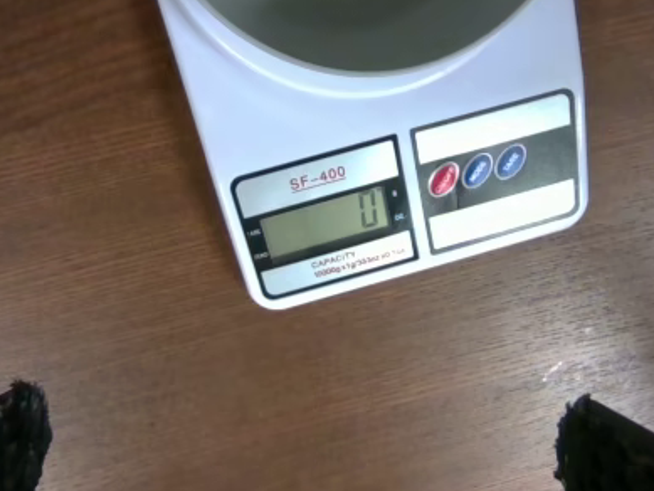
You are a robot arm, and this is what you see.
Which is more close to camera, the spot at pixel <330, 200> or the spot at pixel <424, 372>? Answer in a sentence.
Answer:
The spot at pixel <330, 200> is in front.
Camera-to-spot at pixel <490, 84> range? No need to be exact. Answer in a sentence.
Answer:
The depth is 214 mm.
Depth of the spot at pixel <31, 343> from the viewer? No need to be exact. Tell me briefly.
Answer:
Maybe 242 mm.
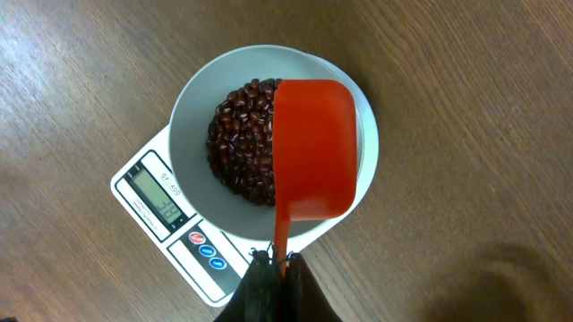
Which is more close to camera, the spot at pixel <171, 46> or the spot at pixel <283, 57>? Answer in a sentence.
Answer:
The spot at pixel <283, 57> is in front.
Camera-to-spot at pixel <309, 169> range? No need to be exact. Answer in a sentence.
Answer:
The depth is 89 mm.
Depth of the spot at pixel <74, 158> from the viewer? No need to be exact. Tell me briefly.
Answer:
Maybe 277 mm.
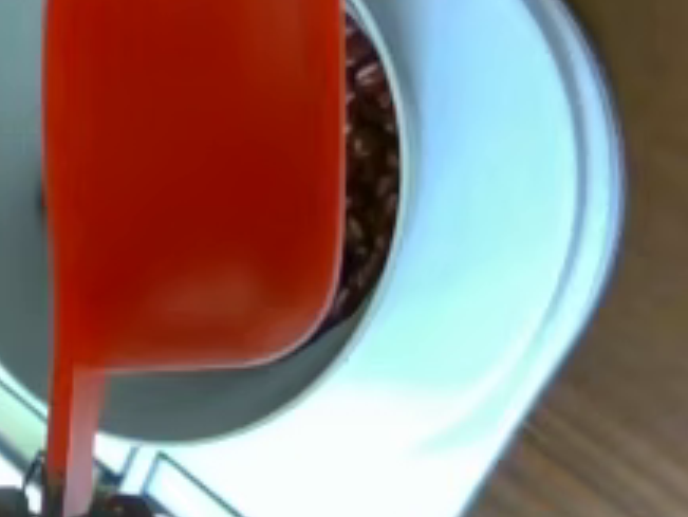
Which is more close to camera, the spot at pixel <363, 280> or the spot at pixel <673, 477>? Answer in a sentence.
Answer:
The spot at pixel <363, 280> is in front.
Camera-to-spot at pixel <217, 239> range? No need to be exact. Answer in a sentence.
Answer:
The depth is 98 mm.
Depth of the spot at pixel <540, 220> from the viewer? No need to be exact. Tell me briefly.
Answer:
Maybe 238 mm.
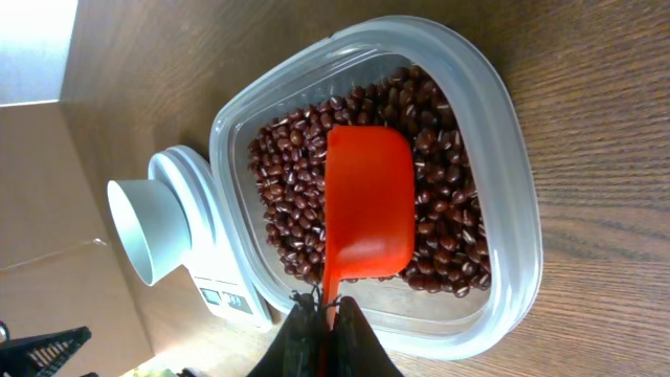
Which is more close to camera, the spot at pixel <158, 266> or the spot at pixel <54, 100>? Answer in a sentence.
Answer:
The spot at pixel <158, 266> is in front.
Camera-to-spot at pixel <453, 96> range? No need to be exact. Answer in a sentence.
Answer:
The depth is 90 mm.
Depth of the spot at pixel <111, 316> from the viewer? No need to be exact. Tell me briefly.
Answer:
Maybe 1024 mm.
